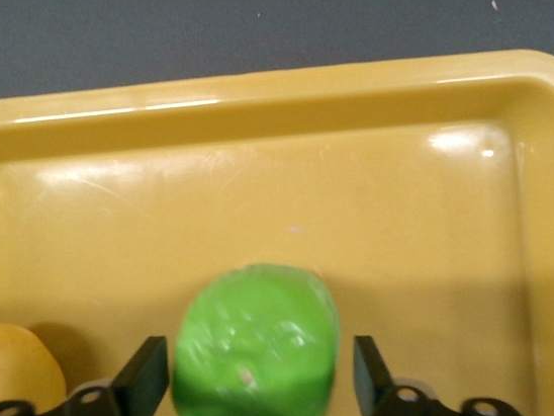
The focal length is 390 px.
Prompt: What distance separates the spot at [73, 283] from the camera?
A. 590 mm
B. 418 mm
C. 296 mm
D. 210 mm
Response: D

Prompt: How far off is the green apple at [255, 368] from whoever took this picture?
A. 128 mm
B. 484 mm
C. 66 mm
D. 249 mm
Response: A

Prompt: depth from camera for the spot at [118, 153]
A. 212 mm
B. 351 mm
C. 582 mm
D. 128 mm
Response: A

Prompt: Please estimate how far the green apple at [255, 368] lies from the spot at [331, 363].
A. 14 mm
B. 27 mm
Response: B

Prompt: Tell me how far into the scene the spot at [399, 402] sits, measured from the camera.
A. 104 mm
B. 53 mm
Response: A

